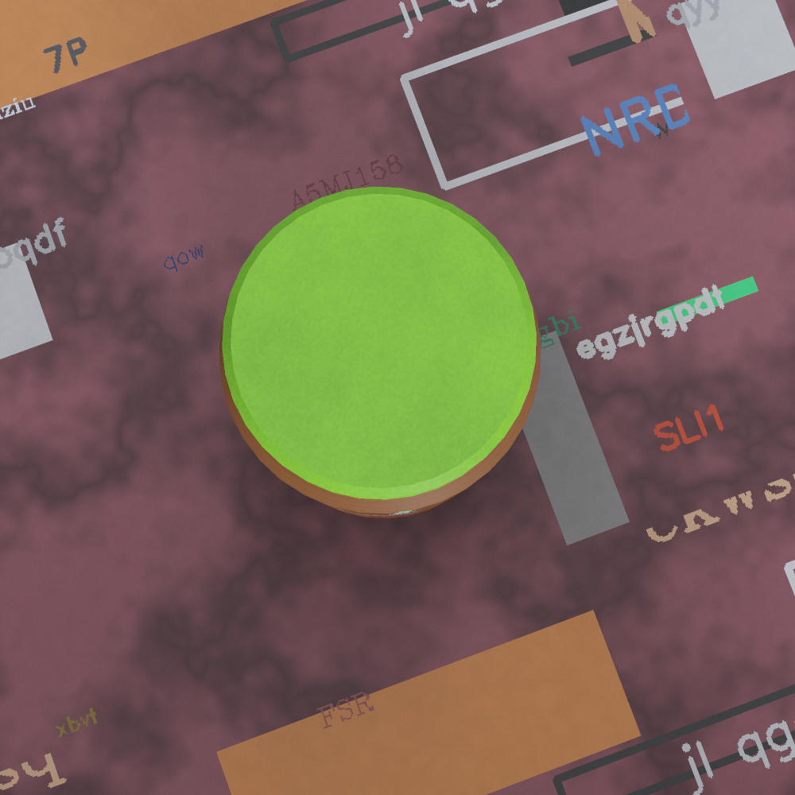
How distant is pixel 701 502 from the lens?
1.384 ft

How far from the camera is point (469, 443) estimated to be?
292 millimetres

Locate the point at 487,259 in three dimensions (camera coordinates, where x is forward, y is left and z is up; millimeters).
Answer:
(295, -19, 29)

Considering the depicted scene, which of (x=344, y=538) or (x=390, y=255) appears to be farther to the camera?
(x=344, y=538)

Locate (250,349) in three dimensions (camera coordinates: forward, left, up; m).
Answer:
(0.293, 0.030, 0.010)

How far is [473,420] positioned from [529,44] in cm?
18.4

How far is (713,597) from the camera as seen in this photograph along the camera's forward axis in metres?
0.419

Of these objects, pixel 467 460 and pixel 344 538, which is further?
pixel 344 538

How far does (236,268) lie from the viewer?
42.8 centimetres

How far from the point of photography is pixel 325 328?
0.294 meters

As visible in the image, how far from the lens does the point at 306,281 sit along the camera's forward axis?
0.967 ft

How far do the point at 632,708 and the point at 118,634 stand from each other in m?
0.152

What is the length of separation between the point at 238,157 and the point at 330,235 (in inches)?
5.73

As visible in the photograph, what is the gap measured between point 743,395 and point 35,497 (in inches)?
8.37

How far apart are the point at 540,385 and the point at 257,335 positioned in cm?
15.0

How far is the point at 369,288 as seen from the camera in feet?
0.966

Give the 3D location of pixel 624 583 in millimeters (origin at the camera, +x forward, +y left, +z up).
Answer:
(419, -67, -55)

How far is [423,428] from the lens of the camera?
0.292 m

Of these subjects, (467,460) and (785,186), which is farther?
(785,186)

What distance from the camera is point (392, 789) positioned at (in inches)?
16.28

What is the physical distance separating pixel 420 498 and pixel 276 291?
5.5cm
